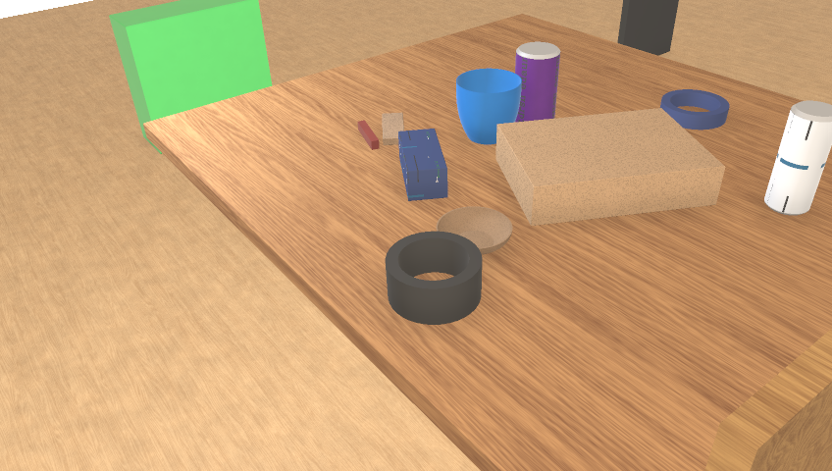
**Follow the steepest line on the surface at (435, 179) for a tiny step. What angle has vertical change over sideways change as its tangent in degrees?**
about 90 deg

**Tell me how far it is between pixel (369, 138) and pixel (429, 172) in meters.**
about 0.183 metres

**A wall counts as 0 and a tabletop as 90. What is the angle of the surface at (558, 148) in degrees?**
about 90 deg

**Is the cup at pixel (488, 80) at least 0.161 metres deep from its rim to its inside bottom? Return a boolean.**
false

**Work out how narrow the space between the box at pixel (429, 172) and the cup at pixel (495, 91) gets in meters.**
about 0.057 metres

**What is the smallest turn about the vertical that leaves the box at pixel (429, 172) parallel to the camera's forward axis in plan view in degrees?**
about 5 deg

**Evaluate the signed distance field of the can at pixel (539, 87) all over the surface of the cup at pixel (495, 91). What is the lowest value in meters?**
about 0.006 metres

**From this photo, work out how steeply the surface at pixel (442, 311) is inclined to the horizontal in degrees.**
about 90 deg

